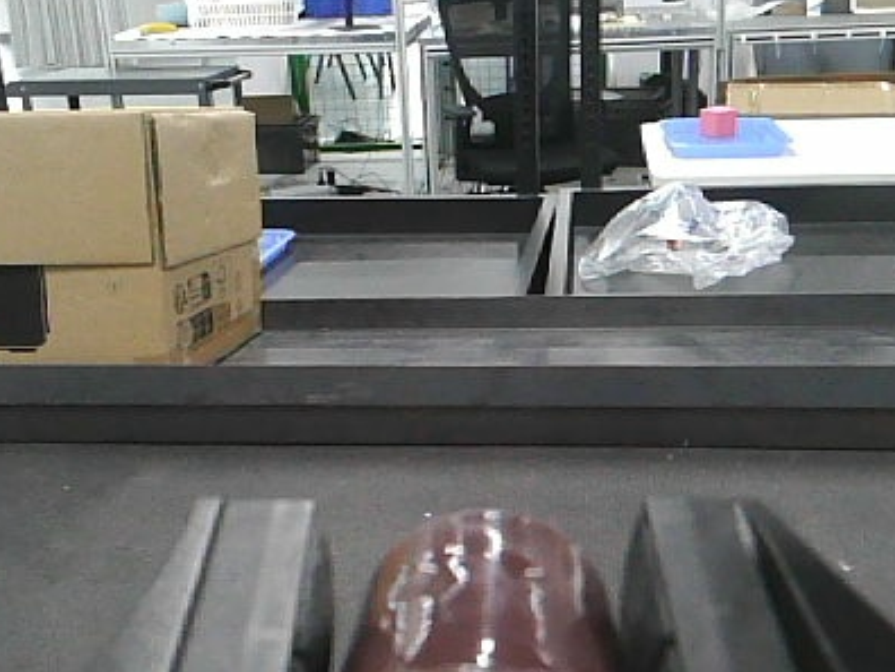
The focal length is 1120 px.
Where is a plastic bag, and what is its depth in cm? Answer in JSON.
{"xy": [670, 231], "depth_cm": 157.2}
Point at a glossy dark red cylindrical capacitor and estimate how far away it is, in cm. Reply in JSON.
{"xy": [484, 650], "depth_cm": 9.0}
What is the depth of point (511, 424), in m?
0.942
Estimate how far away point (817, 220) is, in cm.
179.7
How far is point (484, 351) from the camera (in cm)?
109.7
